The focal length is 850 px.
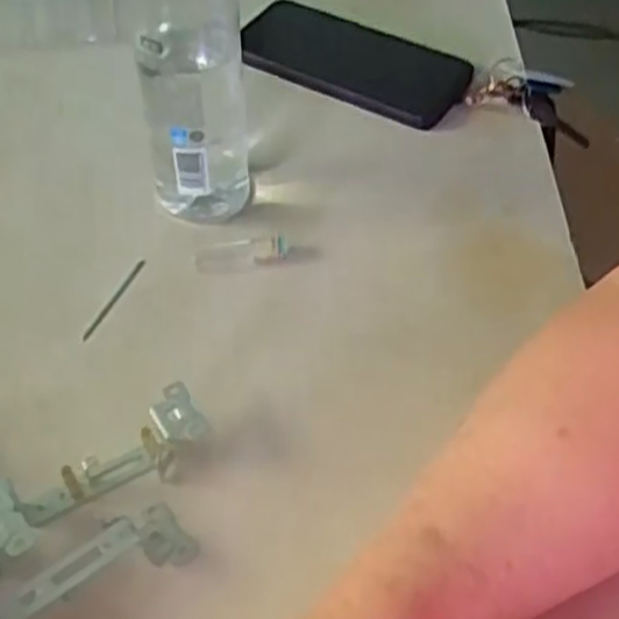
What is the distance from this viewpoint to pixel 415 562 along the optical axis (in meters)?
0.31

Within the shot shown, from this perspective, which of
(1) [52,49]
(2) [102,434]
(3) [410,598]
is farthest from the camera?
(1) [52,49]

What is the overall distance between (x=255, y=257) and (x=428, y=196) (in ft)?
0.38

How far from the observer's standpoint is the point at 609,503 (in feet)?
1.09

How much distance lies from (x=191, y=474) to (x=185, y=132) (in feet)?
0.58

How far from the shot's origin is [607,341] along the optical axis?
357 mm

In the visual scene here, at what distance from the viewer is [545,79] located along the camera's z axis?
1.935 feet

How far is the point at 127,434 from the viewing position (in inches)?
16.38

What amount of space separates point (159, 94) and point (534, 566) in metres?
0.29

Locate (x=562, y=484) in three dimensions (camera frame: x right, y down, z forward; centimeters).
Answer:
(9.8, 6.8, 32.7)

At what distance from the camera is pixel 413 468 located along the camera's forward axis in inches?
15.70

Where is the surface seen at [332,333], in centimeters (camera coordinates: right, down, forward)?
(1.2, 1.3, 45.6)

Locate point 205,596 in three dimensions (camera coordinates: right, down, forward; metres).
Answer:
(-0.044, 0.122, 0.361)

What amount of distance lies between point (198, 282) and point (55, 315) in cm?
7.9

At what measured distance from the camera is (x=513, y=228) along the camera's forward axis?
0.51 m

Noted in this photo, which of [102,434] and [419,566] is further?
[102,434]

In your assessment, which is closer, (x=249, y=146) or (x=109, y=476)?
(x=109, y=476)

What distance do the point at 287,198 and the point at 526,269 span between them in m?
0.15

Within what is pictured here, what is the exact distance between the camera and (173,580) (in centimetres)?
36.6

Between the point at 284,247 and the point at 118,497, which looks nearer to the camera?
the point at 118,497

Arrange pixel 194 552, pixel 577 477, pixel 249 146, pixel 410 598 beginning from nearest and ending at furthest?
pixel 410 598
pixel 577 477
pixel 194 552
pixel 249 146

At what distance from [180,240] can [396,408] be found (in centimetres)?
16.3

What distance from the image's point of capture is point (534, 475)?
324 millimetres
